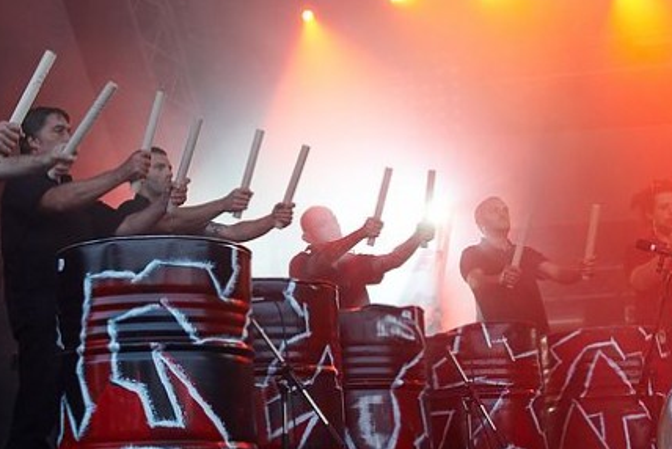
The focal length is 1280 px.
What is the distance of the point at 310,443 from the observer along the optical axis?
3.90 metres

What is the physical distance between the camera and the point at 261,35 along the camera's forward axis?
8.66 m

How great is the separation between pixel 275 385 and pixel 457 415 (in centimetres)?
124

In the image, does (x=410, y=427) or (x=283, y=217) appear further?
(x=283, y=217)

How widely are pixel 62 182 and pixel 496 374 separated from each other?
69.5 inches

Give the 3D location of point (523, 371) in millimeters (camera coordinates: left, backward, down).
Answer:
(-706, -4921, 552)

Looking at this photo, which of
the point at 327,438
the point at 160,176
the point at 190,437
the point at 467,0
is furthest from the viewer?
the point at 467,0

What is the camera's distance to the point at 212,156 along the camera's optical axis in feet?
28.1

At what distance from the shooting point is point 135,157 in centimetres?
427

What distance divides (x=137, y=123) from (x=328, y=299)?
406cm

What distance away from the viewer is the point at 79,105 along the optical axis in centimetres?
769

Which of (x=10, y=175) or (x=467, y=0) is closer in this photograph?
(x=10, y=175)

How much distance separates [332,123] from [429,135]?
0.69m

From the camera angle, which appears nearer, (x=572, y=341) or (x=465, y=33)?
(x=572, y=341)

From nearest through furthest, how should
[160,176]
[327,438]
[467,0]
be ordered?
1. [327,438]
2. [160,176]
3. [467,0]

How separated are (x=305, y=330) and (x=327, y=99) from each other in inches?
206

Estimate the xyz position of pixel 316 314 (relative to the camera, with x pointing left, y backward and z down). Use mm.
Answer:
(61, -3953, 277)

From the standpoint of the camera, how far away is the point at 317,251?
5.63 m

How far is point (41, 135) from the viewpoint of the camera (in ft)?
15.3

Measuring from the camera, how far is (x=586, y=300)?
8959 millimetres

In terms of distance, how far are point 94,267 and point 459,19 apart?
5963 millimetres

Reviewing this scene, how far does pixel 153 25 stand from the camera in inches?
308

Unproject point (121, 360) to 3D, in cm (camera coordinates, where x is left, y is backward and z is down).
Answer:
(54, -321, 34)
